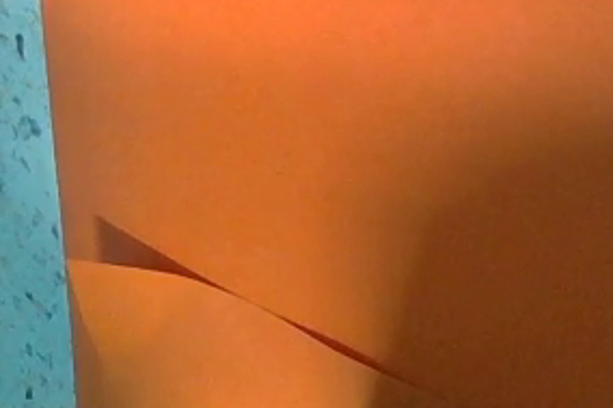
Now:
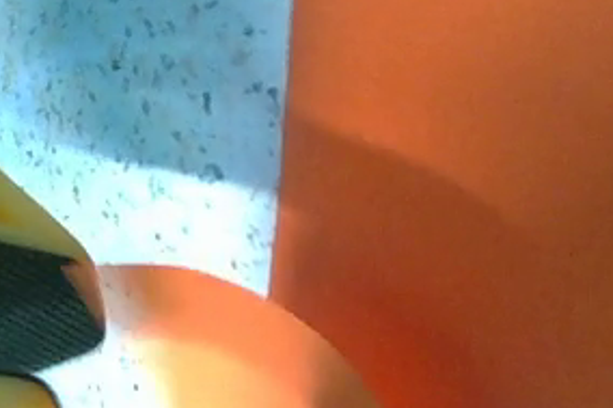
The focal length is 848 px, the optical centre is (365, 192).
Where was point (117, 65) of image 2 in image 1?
out of view
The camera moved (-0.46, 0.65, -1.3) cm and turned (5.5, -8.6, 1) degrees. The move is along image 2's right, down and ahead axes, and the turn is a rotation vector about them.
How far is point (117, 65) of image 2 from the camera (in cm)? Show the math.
Same point in image 1: out of view, so can't triangulate
Depth by eye ≈ 15.9 cm
